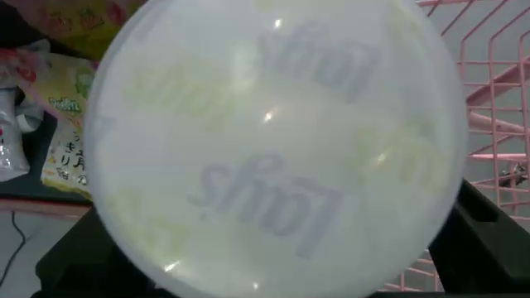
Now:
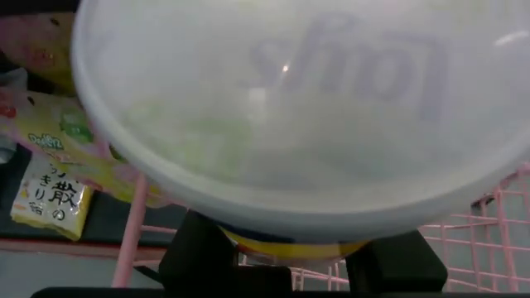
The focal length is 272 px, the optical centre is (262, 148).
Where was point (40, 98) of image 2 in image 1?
[57, 61]
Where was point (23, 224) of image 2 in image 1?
[52, 188]
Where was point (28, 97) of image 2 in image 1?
[47, 60]
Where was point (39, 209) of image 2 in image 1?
[65, 174]
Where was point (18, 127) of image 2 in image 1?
[39, 90]
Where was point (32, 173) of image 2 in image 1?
[58, 140]
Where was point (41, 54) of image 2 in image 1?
[57, 17]
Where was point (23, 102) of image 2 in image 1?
[42, 64]
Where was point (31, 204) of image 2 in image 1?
[58, 169]
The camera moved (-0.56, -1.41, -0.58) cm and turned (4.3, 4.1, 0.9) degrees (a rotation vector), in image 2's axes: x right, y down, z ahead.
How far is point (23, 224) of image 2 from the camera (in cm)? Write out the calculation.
Match in image 1: (52, 188)
Lens distortion: small
Corrected for the turn = (52, 188) rotated by (-4.3, -4.1, -0.9) degrees = (16, 216)
Parallax in y = 216 - 224 = -8 px, too small to triangulate
Estimated depth ≈ 41.8 cm
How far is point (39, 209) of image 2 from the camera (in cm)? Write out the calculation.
Match in image 1: (65, 174)
Lens distortion: small
Corrected for the turn = (65, 174) rotated by (-4.3, -4.1, -0.9) degrees = (32, 200)
Parallax in y = 200 - 209 = -9 px, too small to triangulate
Estimated depth ≈ 39.9 cm
